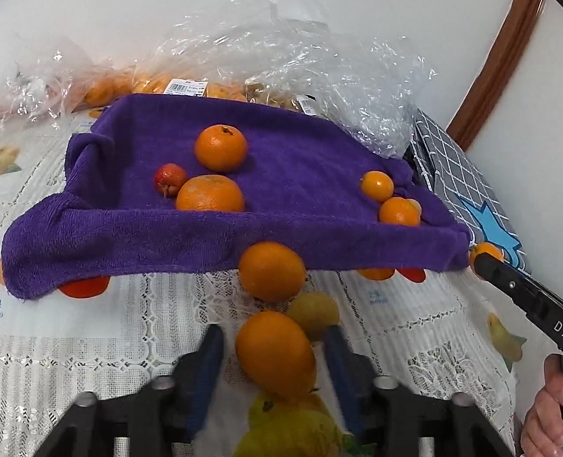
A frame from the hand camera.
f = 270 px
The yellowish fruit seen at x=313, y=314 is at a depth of 4.9 in.
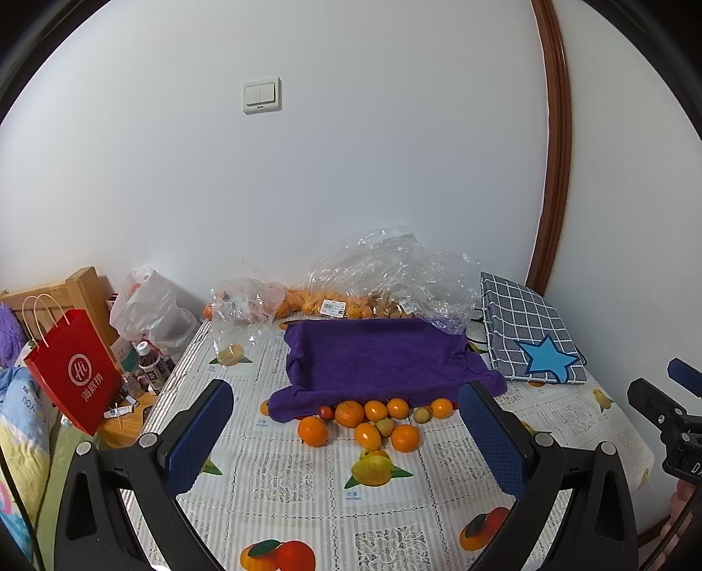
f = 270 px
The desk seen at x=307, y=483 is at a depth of 10.9 in.
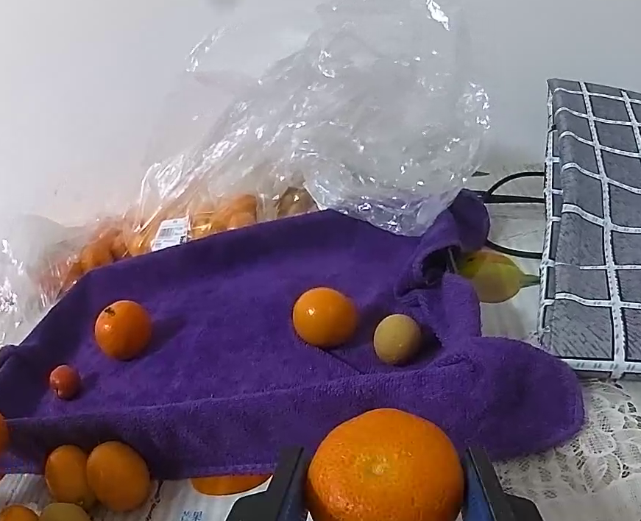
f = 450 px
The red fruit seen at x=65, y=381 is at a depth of 10.7 in.
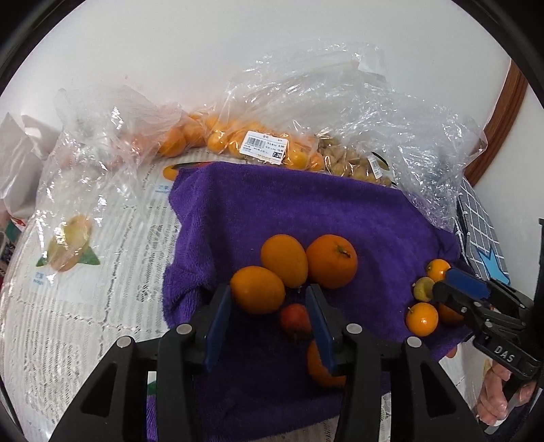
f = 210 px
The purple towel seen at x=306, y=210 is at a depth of 8.6 in.
